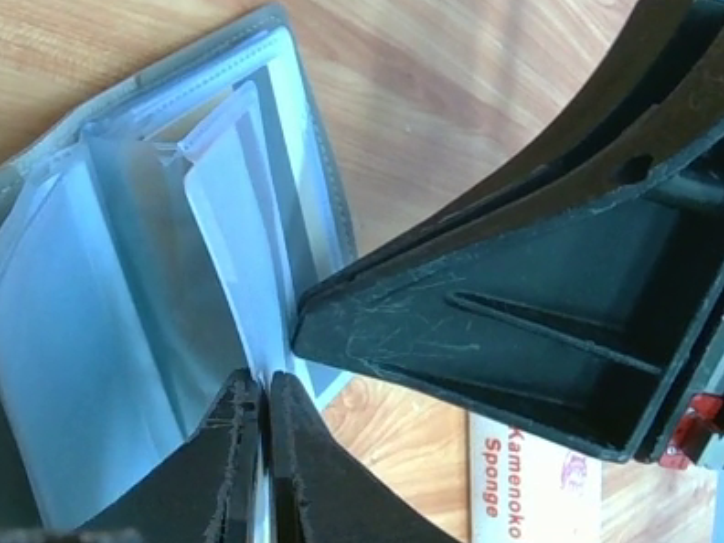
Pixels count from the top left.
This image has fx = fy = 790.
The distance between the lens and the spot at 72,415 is 14 centimetres.
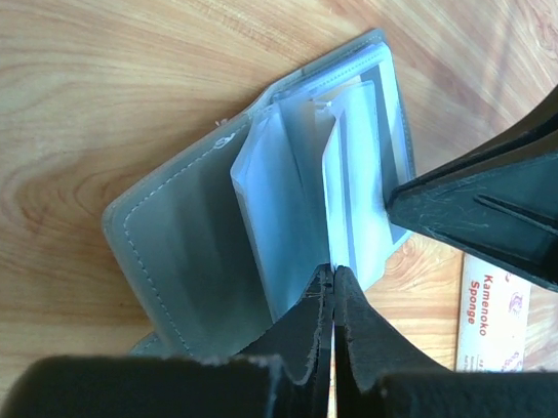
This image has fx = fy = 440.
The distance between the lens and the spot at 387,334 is 9 centimetres.
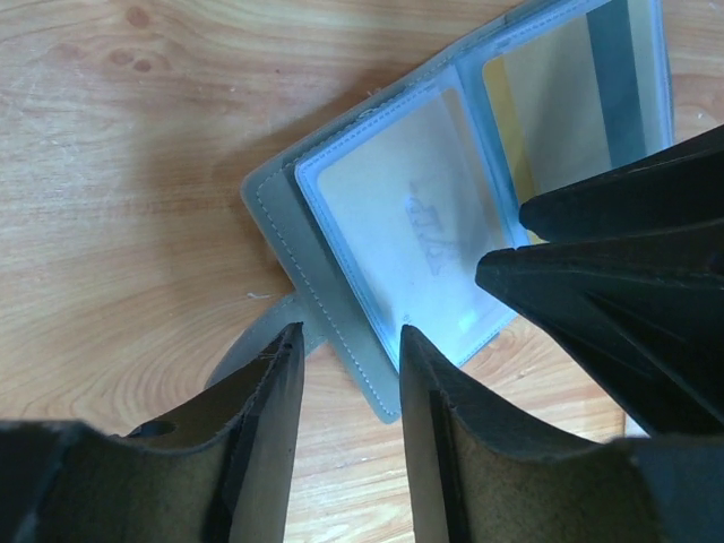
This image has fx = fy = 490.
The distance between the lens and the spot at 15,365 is 14 centimetres.
